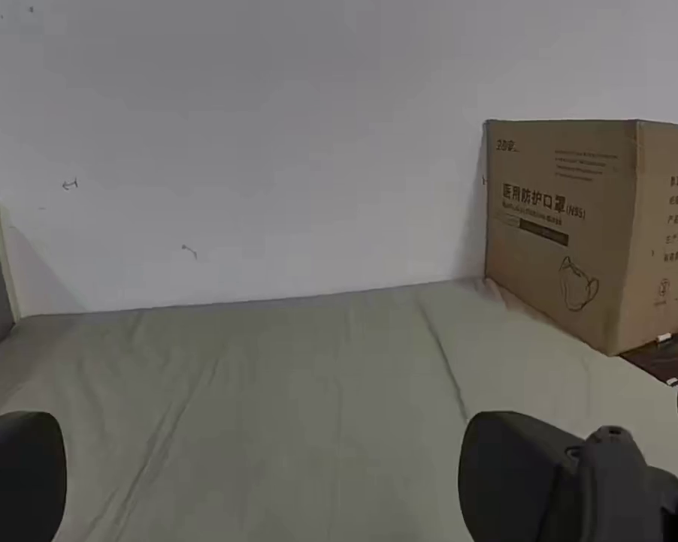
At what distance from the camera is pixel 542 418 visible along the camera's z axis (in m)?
0.666

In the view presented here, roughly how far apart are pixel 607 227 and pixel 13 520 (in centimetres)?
102.0

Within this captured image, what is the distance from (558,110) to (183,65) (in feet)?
4.032

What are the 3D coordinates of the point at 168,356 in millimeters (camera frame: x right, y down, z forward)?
(-377, 200, 903)

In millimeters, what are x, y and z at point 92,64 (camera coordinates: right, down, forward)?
(-671, -574, 950)

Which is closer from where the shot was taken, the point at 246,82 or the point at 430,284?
the point at 246,82

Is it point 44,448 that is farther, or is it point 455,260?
point 455,260

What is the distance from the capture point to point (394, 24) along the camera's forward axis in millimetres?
1104

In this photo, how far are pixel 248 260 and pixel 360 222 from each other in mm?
348

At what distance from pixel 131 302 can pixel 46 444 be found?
1228 millimetres

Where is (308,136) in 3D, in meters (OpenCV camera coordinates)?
(-0.079, -0.377, 1.155)

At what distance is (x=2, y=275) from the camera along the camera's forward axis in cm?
99.5

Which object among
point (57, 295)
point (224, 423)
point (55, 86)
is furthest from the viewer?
point (57, 295)

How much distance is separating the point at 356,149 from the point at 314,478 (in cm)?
90.3

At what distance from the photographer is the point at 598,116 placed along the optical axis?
4.436ft

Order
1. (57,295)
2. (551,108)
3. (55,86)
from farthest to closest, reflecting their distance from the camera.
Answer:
(551,108), (57,295), (55,86)

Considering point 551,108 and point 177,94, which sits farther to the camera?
point 551,108

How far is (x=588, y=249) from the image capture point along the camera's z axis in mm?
900

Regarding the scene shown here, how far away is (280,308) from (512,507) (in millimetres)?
1110

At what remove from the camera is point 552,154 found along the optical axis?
3.245ft

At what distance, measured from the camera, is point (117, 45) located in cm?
95.2

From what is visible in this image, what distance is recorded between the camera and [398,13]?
43.15 inches

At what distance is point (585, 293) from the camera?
3.021ft
